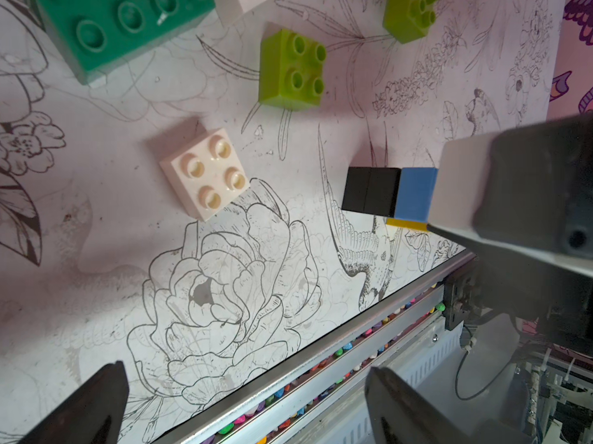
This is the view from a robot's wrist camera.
[request] Please identify which of the spot at [540, 176] and the white brick seen at [208, 173] is nearest the camera.
[reply] The spot at [540, 176]
[request] For this image, determine the depth of the spot at [189, 435]. Measure in cm.
[reply] 16.0 cm
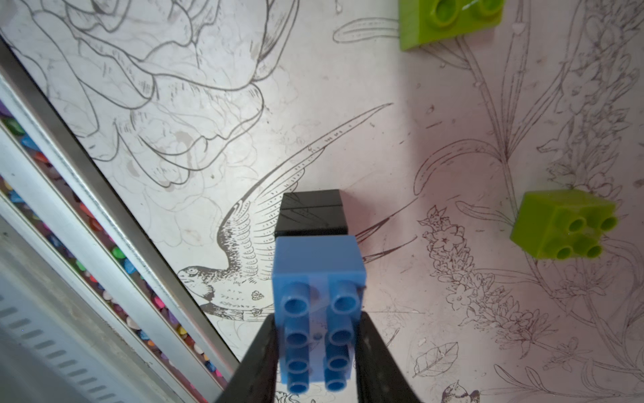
[request] Please identify which of the long blue studded plastic brick seen at [318, 265] and the spot at [220, 153] is nearest the camera.
[reply] The long blue studded plastic brick seen at [318, 265]
[request] For this image, determine the depth of the spot at [378, 251]. Measure in cm.
[reply] 14.7 cm
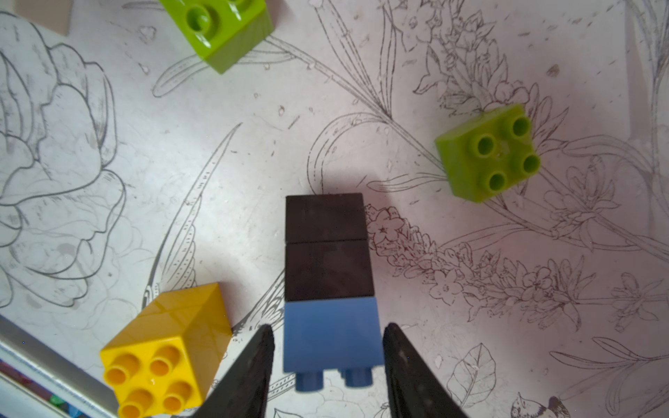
[request] Please identify which of the started giraffe seen at [327, 249] and the spot at [262, 208] is nearest the camera.
[reply] The started giraffe seen at [327, 249]
[request] For this image, determine the depth of the yellow brick seen at [163, 354]. Measure in cm.
[reply] 8.9 cm
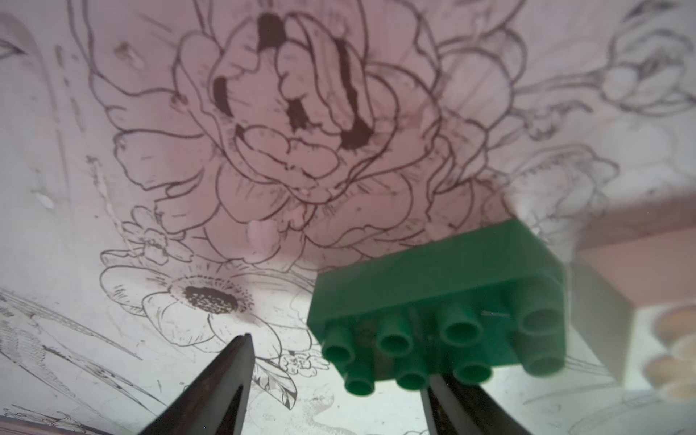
[request] For this image, determine the depth of the dark green brick seen at [436, 297]. Measure in cm.
[reply] 6.3 cm
